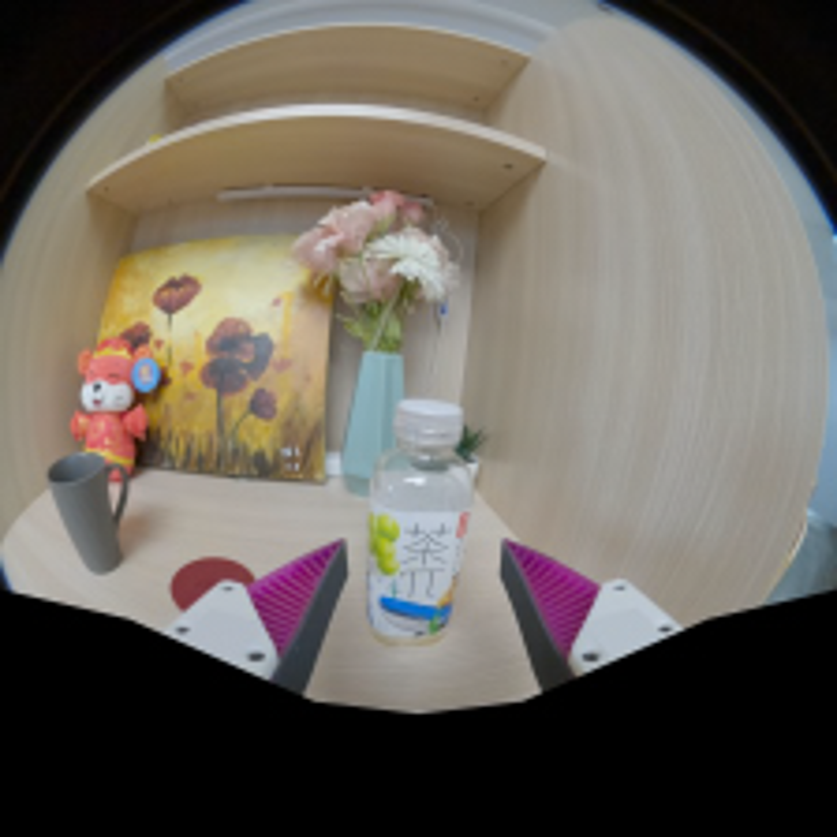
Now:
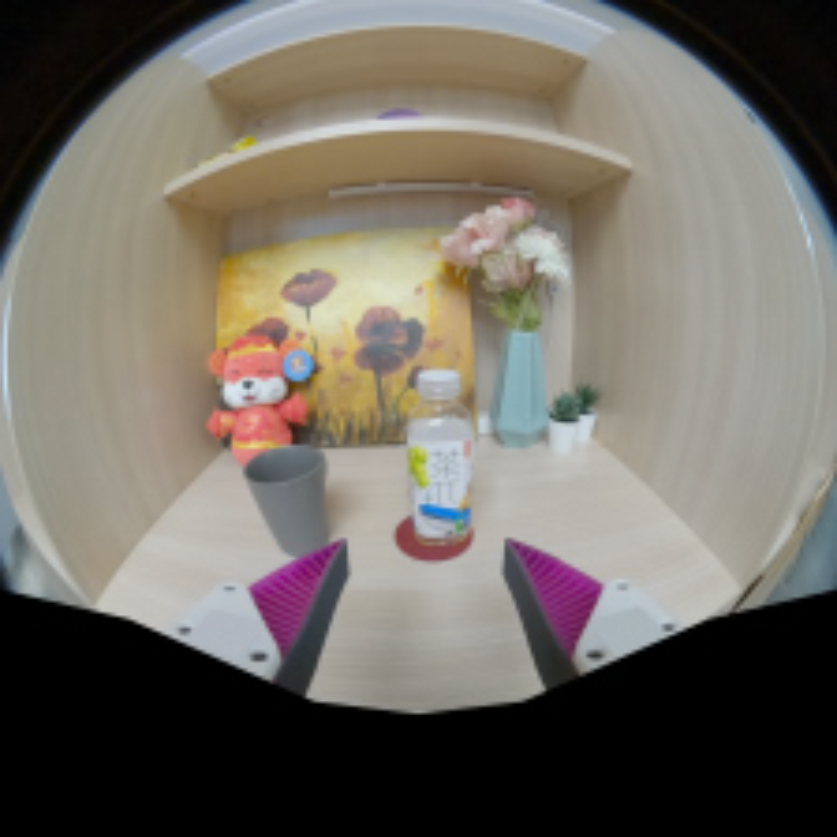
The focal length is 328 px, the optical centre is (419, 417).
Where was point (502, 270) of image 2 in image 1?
[360, 277]
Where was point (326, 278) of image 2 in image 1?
[193, 284]
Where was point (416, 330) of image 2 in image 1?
[265, 347]
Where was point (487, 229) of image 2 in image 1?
[341, 224]
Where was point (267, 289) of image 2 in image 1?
[143, 293]
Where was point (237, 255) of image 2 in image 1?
[131, 256]
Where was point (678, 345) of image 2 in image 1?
[582, 367]
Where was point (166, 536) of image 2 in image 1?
[25, 522]
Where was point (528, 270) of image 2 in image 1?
[391, 277]
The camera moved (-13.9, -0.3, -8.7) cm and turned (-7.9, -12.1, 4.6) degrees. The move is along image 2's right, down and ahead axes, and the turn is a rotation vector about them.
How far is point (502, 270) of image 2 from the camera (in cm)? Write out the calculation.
In image 1: (360, 277)
Lens distortion: too large to triangulate
Estimated depth ≈ 45.9 cm
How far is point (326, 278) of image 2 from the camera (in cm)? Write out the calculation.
In image 1: (193, 284)
Lens distortion: too large to triangulate
Estimated depth ≈ 54.2 cm
